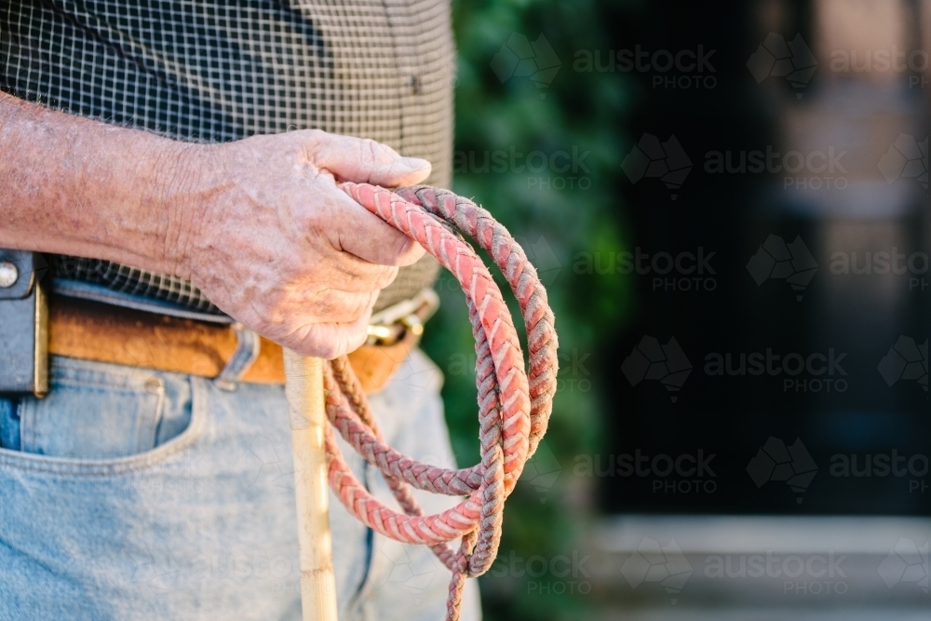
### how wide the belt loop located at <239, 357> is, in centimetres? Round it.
1

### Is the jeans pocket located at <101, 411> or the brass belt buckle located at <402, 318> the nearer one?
jeans pocket

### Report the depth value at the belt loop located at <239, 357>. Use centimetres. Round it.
71

